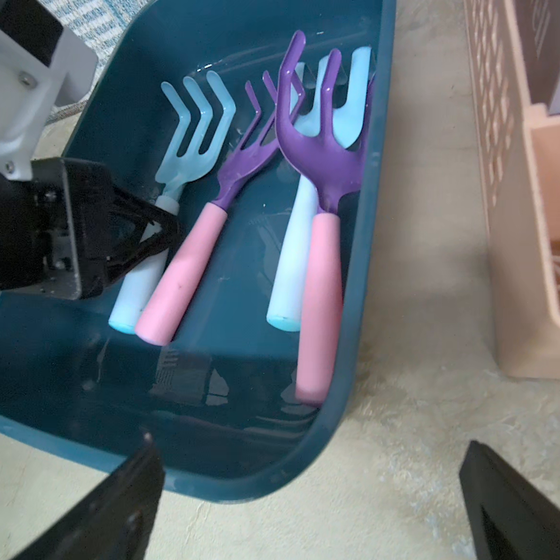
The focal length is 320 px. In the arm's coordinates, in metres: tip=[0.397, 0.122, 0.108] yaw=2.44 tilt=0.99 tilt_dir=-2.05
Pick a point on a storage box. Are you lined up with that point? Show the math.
Storage box: at (21, 400)
Spot straight below the gripper: (369, 471)
Error right in the picture ≈ -0.204 m
Error up in the picture ≈ 0.034 m
Picture right, in the arm's axes = (cos(yaw), sin(yaw)) = (cos(2.44), sin(2.44)) = (-0.764, 0.645)
Picture up, in the arm's axes = (-sin(yaw), cos(yaw)) = (-0.645, -0.764)
Move = error right * picture right + error up * picture up = -0.204 * (-0.764, 0.645) + 0.034 * (-0.645, -0.764) = (0.134, -0.158) m
Goal = tip + move = (0.397, 0.122) + (0.134, -0.158) = (0.531, -0.036) m
Distance to move = sqrt(0.134^2 + (-0.158)^2) = 0.207 m
Lined up (within 0.02 m)? 0.207 >= 0.02, so no
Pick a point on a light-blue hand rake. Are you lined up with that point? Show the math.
Light-blue hand rake: at (197, 130)
Spot straight below the gripper: (369, 471)
Error right in the picture ≈ -0.139 m
Error up in the picture ≈ 0.267 m
Picture right, in the arm's axes = (cos(yaw), sin(yaw)) = (cos(2.44), sin(2.44)) = (-0.764, 0.645)
Picture up, in the arm's axes = (-sin(yaw), cos(yaw)) = (-0.645, -0.764)
Move = error right * picture right + error up * picture up = -0.139 * (-0.764, 0.645) + 0.267 * (-0.645, -0.764) = (-0.066, -0.294) m
Goal = tip + move = (0.397, 0.122) + (-0.066, -0.294) = (0.331, -0.172) m
Distance to move = sqrt((-0.066)^2 + (-0.294)^2) = 0.301 m
Lined up (within 0.02 m)? 0.301 >= 0.02, so no
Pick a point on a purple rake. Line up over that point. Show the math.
Purple rake: at (238, 164)
Spot straight below the gripper: (369, 471)
Error right in the picture ≈ -0.090 m
Error up in the picture ≈ 0.212 m
Picture right, in the arm's axes = (cos(yaw), sin(yaw)) = (cos(2.44), sin(2.44)) = (-0.764, 0.645)
Picture up, in the arm's axes = (-sin(yaw), cos(yaw)) = (-0.645, -0.764)
Move = error right * picture right + error up * picture up = -0.090 * (-0.764, 0.645) + 0.212 * (-0.645, -0.764) = (-0.068, -0.220) m
Goal = tip + move = (0.397, 0.122) + (-0.068, -0.220) = (0.329, -0.098) m
Distance to move = sqrt((-0.068)^2 + (-0.220)^2) = 0.230 m
Lined up before the move (within 0.02 m)? 0.230 >= 0.02, so no
